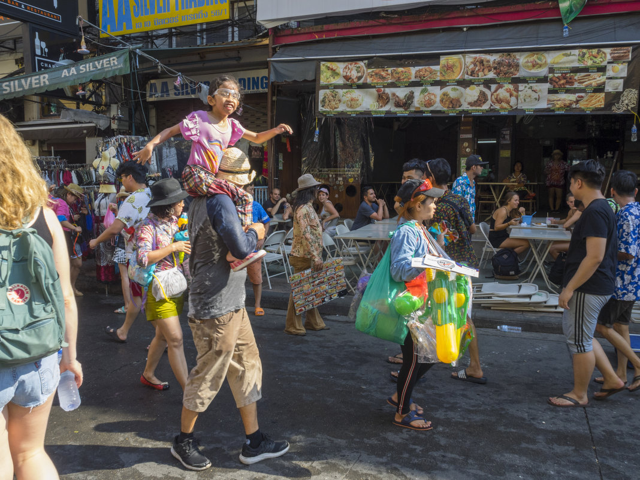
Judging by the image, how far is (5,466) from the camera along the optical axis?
6.34 ft

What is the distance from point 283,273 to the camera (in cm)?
872

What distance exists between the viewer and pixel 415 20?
9.42 m

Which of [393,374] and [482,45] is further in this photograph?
[482,45]

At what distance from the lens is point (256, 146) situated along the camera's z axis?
12.8m

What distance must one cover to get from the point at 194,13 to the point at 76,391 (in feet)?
36.5

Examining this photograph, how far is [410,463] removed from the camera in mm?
3146

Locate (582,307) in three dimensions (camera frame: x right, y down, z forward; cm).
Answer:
(200, 51, 388)

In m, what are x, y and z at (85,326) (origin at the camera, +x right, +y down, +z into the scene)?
(-2.88, 1.06, 6.28)

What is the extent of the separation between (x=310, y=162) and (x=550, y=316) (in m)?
7.18

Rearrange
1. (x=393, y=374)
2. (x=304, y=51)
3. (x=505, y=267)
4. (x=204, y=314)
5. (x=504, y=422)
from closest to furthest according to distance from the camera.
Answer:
1. (x=204, y=314)
2. (x=504, y=422)
3. (x=393, y=374)
4. (x=505, y=267)
5. (x=304, y=51)

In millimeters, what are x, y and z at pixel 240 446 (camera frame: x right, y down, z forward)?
(-526, 1355, 3355)

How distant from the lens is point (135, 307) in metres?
5.19

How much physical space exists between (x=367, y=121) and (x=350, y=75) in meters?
2.75

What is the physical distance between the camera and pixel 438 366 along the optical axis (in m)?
4.91

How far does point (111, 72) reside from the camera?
9.49m

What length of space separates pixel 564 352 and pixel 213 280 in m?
4.05

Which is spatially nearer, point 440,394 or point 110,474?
point 110,474

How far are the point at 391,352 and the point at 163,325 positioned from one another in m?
2.50

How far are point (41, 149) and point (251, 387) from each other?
16207mm

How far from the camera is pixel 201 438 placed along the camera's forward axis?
3.45 meters

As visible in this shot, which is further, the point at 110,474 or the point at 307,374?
the point at 307,374

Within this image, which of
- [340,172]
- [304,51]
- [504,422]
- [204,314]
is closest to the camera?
[204,314]
